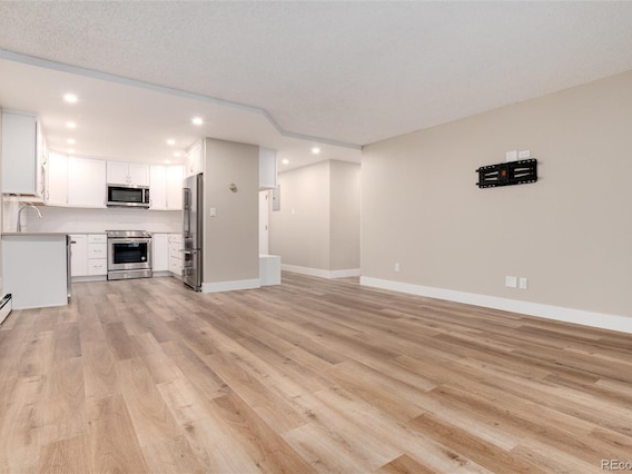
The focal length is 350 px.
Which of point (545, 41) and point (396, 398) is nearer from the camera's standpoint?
point (396, 398)

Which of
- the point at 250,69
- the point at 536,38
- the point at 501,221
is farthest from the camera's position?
the point at 501,221

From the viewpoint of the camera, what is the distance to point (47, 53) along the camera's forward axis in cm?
291

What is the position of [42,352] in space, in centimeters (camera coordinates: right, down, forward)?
(-204, 86, 262)

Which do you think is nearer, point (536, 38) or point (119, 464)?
point (119, 464)

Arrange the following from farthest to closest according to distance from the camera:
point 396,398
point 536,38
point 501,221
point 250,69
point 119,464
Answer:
point 501,221
point 250,69
point 536,38
point 396,398
point 119,464

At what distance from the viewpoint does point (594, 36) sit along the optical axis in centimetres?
264

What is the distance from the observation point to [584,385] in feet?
6.80

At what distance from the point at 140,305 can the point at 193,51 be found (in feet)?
9.78

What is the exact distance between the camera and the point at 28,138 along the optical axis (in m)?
4.15

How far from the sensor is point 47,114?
4178 millimetres

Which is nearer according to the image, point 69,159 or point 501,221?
point 501,221

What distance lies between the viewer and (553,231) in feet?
12.1

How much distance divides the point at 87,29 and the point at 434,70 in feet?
9.29

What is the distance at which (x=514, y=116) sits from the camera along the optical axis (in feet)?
13.2

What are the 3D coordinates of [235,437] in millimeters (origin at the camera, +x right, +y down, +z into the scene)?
(-351, 873, 1524)

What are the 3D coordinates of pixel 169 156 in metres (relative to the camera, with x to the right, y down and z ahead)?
(-2.71, -1.49, 6.48)

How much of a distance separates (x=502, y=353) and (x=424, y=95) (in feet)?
8.80

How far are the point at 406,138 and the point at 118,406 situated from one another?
4856mm

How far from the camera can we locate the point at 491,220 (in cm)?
425

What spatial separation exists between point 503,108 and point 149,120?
14.2ft

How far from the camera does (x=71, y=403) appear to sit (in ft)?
5.98

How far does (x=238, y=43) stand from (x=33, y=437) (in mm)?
2771
